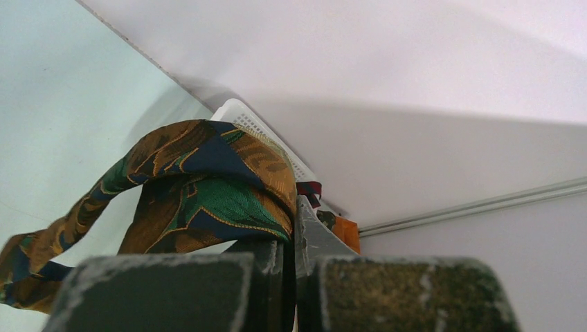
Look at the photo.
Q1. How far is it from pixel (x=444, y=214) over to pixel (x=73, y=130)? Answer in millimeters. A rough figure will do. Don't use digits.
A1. nine hundred eighty-eight millimetres

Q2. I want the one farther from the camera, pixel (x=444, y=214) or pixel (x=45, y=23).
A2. pixel (x=444, y=214)

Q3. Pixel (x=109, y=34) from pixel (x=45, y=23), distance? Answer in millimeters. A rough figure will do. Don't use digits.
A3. one hundred seven millimetres

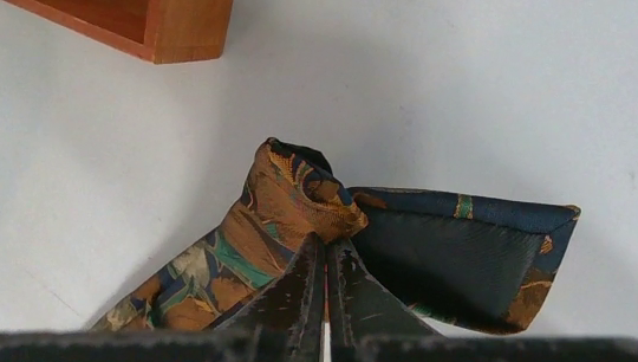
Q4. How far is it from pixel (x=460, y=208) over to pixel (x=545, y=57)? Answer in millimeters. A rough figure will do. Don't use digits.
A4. eighty-five millimetres

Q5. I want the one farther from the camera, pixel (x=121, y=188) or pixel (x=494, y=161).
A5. pixel (x=121, y=188)

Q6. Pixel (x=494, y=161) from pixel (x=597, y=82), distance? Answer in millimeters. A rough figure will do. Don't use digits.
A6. forty-eight millimetres

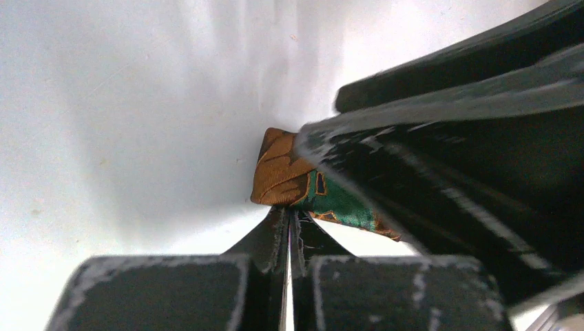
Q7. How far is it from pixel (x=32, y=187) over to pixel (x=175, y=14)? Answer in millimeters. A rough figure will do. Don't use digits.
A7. seventy-nine millimetres

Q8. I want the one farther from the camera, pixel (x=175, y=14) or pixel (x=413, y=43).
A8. pixel (x=413, y=43)

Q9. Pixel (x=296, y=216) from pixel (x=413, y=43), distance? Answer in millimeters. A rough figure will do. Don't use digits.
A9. one hundred fifty-five millimetres

